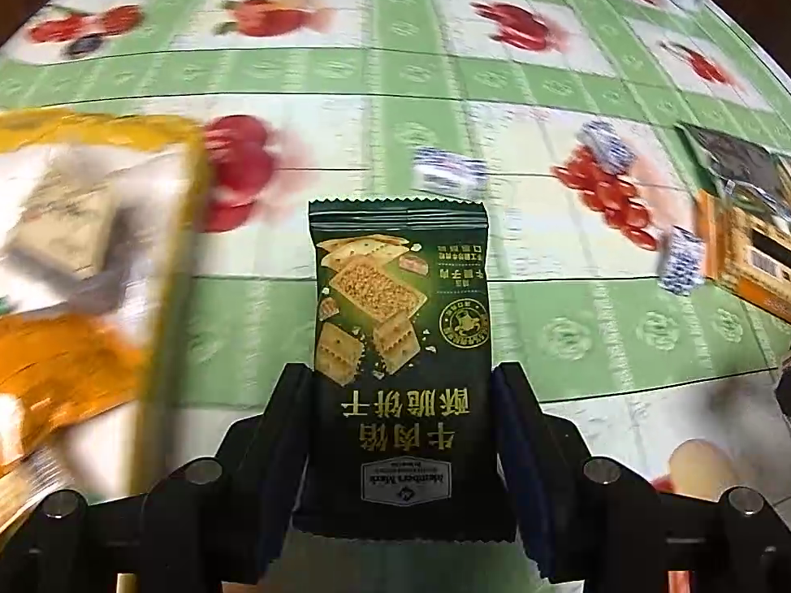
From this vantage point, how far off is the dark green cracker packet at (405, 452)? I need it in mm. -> Roughly 108 millimetres
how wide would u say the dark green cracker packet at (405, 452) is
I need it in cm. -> Roughly 4.3 centimetres
